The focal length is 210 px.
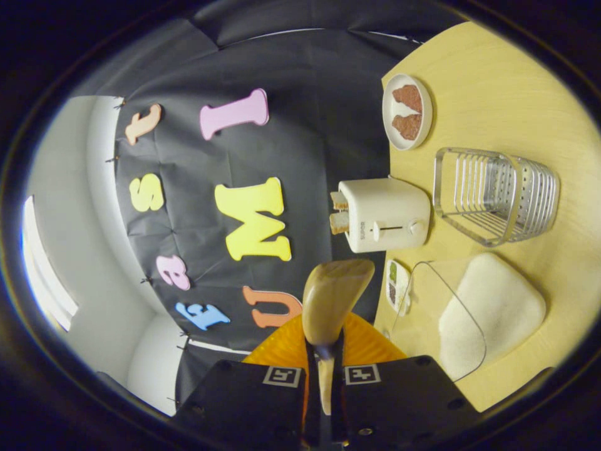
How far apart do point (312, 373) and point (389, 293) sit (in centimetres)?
63.5

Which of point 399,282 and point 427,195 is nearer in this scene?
point 427,195

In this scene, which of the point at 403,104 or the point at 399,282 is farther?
the point at 399,282

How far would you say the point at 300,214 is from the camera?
2.417 ft

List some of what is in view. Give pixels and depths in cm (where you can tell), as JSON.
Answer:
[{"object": "spoon", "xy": [332, 300], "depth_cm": 9.2}, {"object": "wire holder", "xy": [495, 195]}, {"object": "white toaster", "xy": [382, 214], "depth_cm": 33.4}]

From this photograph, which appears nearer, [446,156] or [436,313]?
[446,156]

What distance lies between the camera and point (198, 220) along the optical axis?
0.824m

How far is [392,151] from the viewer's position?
498 mm

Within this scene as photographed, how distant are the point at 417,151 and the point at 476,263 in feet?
0.959

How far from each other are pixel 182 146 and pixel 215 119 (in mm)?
212

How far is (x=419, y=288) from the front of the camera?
0.394m

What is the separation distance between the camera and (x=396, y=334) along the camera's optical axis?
0.518 meters

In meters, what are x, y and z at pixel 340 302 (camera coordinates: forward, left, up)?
(0.093, -0.019, -0.044)

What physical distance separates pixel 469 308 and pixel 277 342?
0.303m

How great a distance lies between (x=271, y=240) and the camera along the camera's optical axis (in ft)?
2.636

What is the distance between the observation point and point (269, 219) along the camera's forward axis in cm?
77.1

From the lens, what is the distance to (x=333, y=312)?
94 millimetres

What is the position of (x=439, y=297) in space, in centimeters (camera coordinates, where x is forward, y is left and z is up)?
(30.5, -27.4, -16.4)
